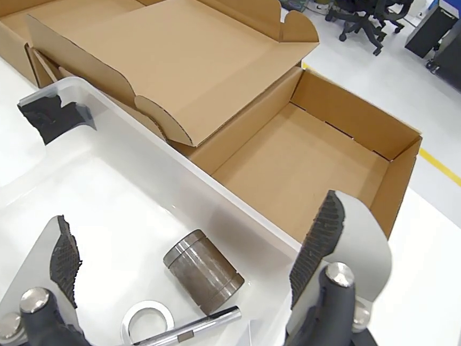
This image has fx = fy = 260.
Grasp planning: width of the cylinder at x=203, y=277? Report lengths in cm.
5
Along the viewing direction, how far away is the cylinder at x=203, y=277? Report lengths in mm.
241
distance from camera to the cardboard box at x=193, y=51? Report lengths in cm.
36
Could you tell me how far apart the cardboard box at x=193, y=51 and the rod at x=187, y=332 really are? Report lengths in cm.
36
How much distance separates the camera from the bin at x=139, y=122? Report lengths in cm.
25
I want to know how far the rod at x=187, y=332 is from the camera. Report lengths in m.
0.25
